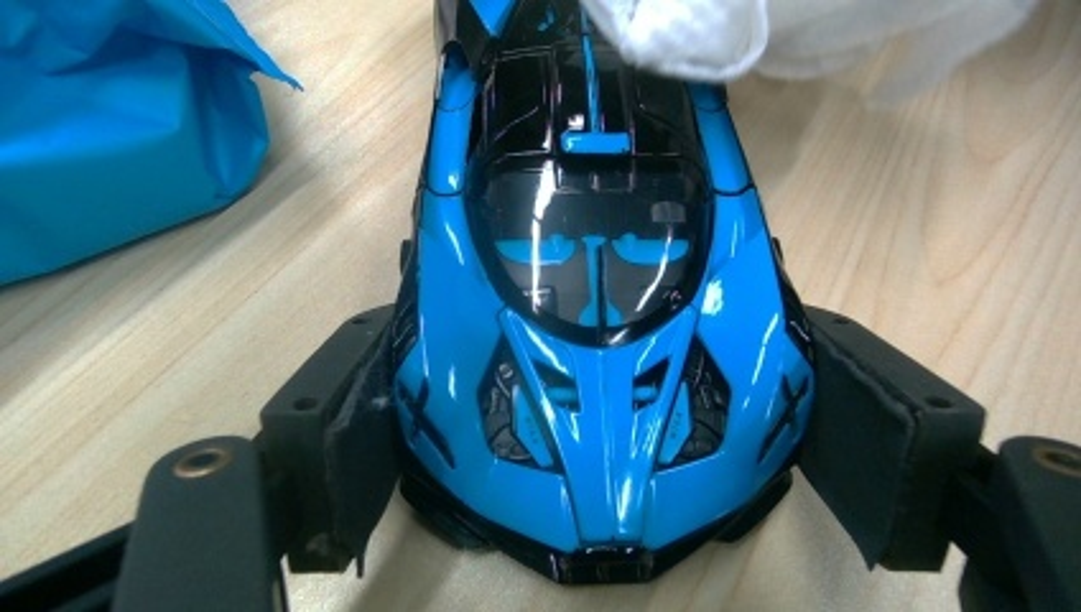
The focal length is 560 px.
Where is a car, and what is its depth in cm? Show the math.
Location: (602, 355)
Opposite edges: (404, 268), (808, 326)
Size in pixels = √((808 − 404)² + (326 − 268)²) = 408 px
Actual size ≈ 6.2 cm
Depth = focal length × actual size / size in pixels = 560 × 6.2 / 408 = 8.5 cm
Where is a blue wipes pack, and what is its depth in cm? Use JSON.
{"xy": [133, 121], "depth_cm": 10.5}
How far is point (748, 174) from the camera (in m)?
0.095
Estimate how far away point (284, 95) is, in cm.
15.1
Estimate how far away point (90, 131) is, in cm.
10.1
